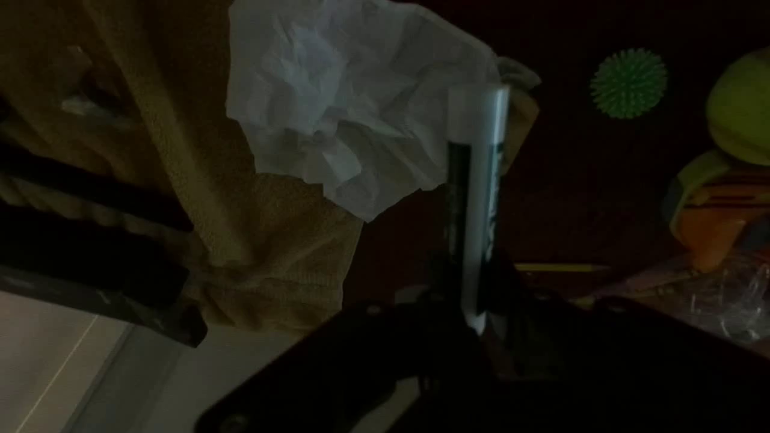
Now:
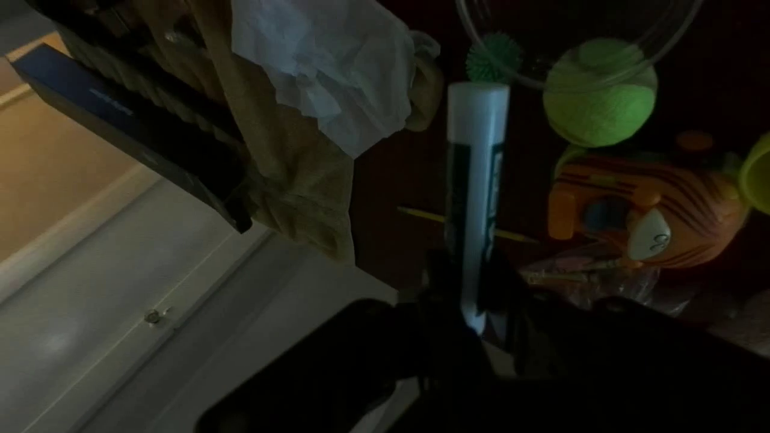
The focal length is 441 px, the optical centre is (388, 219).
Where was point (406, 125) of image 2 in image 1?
hidden
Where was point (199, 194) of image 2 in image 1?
[120, 314]
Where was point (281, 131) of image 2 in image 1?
[252, 206]
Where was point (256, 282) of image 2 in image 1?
[137, 375]
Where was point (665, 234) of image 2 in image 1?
out of view
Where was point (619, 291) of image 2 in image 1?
[718, 299]
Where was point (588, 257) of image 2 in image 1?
[669, 271]
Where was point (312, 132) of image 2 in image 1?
[304, 200]
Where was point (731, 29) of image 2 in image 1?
out of view
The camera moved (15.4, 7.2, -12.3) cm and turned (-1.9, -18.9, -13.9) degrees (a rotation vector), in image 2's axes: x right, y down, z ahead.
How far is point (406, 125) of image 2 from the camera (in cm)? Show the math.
Same point in image 1: hidden, so can't triangulate
Depth by eye ≈ 40.6 cm
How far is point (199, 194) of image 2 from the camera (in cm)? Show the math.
Same point in image 1: (120, 314)
Lens distortion: small
Without the rotation = (120, 314) rotated by (1.9, 18.9, 13.9) degrees = (280, 246)
Disparity in x = 280 − 199 = 81 px
Pixels from centre = 280 − 388 = -108 px
Depth = (focal length × move right − pixels from centre × move ahead) / disparity = (441 × 15.4 − (-108) × (-12.3)) / 81 = (6791.4 − 1328.4) / 81 = 5463 / 81 = 67.4 cm
